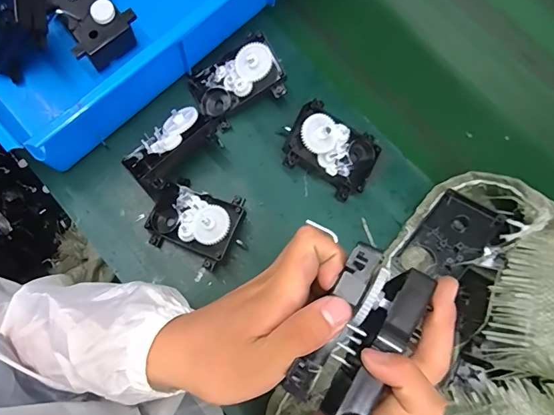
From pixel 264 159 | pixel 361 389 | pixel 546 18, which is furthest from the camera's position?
pixel 546 18

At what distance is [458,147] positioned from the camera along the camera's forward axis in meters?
0.557

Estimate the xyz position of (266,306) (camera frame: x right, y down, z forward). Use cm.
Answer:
(-0.8, 5.9, 24.0)

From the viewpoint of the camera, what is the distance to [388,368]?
0.737 feet

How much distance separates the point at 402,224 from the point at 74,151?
37.4 centimetres

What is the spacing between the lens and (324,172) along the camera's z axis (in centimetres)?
46.4

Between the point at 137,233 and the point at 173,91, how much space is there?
0.176m

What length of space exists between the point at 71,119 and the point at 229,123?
0.180m

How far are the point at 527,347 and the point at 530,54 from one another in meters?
0.496

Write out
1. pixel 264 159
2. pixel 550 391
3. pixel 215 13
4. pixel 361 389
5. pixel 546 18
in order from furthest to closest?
1. pixel 546 18
2. pixel 264 159
3. pixel 215 13
4. pixel 550 391
5. pixel 361 389

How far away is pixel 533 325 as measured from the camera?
38.7cm

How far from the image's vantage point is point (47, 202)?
1.005m

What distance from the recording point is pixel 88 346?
10.11 inches

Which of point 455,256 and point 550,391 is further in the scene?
point 455,256

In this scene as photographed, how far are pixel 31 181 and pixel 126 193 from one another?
71.6 centimetres

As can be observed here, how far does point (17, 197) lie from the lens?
965 millimetres

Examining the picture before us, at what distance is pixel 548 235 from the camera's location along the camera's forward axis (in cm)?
41.7

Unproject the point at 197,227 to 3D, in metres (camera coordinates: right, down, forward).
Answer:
(-0.085, 0.021, 0.410)

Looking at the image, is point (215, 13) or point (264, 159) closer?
point (215, 13)

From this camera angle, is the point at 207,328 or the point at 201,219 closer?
the point at 207,328

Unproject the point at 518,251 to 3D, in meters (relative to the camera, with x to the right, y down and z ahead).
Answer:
(0.212, 0.042, 0.415)

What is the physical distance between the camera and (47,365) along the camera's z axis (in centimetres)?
28.9

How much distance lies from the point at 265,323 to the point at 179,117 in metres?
0.274
